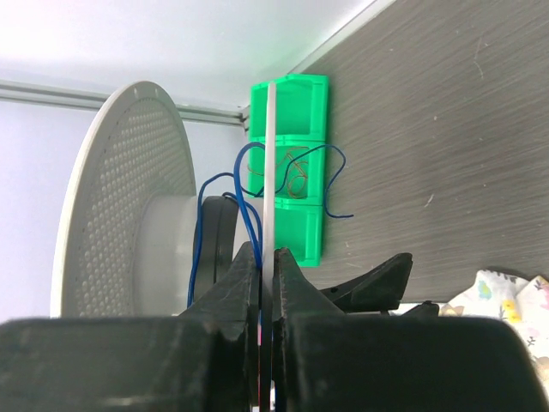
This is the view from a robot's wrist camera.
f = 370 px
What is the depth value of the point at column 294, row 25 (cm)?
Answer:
67.8 centimetres
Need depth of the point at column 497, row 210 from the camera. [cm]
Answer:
48.7 centimetres
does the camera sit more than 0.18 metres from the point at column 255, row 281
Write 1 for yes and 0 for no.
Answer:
0
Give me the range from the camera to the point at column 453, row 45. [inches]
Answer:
20.8 inches
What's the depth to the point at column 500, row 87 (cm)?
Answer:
47.9 centimetres
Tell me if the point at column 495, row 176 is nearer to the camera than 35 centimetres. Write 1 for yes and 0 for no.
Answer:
0
